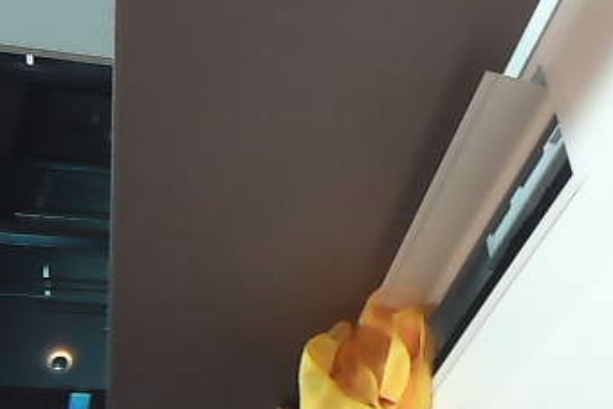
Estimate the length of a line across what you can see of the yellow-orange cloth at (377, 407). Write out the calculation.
Real size: about 14.0 cm
Opposite edges: (301, 407), (430, 407)
Apparent size = 430 - 301 = 129 px
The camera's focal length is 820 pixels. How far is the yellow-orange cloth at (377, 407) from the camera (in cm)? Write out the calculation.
Depth = focal length * real size / apparent size = 820 * 14.0 / 129 = 89.0 cm
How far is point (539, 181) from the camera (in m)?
0.67
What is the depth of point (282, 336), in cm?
102.1
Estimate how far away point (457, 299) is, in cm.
83.9
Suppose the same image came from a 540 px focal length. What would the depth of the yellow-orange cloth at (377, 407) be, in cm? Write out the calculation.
Depth = focal length * real size / apparent size = 540 * 14.0 / 129 = 58.6 cm
